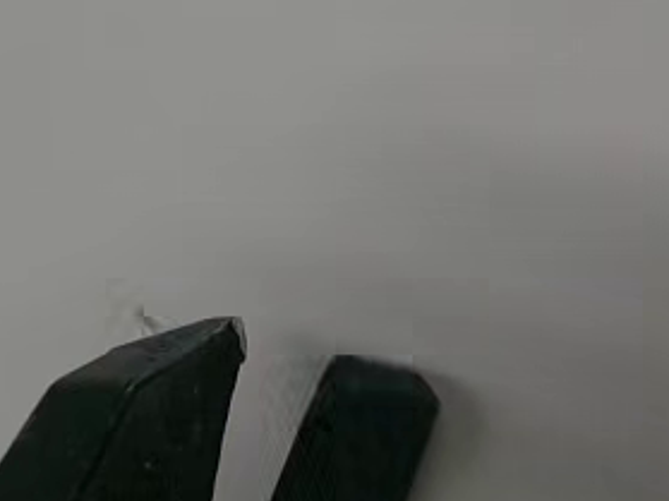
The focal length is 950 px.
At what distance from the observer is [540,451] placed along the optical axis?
111 millimetres

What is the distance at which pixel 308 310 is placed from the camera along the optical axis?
0.391 ft

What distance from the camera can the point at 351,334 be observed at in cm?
11.8

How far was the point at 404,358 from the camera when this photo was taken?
11.7 centimetres

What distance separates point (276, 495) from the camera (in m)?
0.109

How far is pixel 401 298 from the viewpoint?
0.119 m

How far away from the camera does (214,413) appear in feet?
0.317

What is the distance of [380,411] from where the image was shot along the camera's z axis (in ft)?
0.365

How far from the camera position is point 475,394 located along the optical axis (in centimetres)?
11.5
